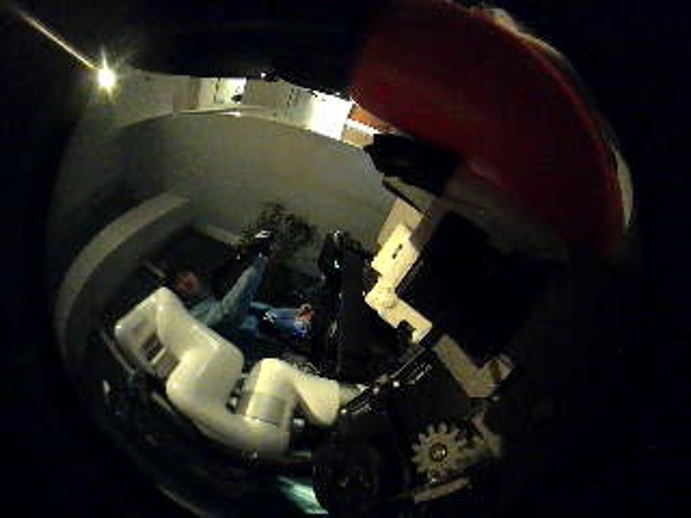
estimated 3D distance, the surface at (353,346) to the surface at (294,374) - 0.21 metres.
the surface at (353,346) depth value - 0.41 metres.
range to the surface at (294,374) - 0.24 metres.
